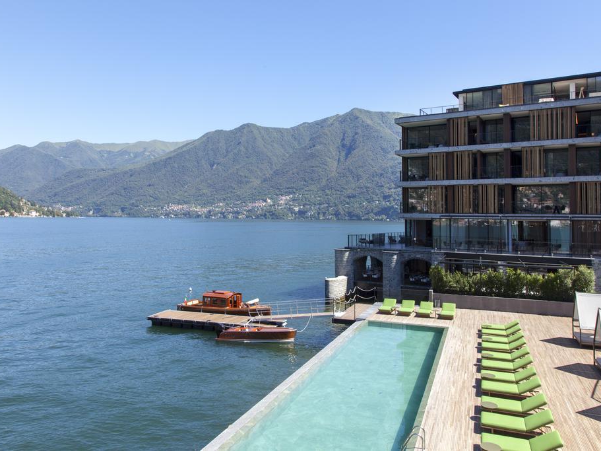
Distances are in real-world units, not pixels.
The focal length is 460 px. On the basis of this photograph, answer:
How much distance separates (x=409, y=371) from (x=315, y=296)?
2917 cm

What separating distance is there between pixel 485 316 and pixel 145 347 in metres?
21.9

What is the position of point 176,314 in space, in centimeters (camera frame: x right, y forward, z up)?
(-1000, 3723, -719)

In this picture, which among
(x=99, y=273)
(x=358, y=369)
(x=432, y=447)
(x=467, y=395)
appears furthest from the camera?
(x=99, y=273)

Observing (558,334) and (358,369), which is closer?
(358,369)

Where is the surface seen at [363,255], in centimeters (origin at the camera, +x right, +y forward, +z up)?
(545, 3981, -262)

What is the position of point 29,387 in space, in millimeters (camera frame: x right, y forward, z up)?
(-14533, 24707, -8666)

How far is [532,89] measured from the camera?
35937mm

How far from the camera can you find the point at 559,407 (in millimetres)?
13373

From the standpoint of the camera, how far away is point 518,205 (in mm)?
35836

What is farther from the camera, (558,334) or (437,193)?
(437,193)

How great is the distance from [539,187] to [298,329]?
21.1 metres

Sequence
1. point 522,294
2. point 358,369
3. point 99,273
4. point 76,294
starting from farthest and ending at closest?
point 99,273, point 76,294, point 522,294, point 358,369

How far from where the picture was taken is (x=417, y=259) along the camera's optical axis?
3749 centimetres

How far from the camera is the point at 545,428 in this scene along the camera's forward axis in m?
12.1

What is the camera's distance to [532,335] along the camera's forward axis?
2173 cm

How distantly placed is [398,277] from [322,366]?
68.2 ft

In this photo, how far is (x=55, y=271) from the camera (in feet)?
222

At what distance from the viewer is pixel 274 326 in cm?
3243

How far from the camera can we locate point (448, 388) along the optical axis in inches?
586

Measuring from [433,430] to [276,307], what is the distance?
30.3 m

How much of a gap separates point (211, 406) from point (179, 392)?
2.63 meters

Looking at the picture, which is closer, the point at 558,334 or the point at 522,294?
the point at 558,334
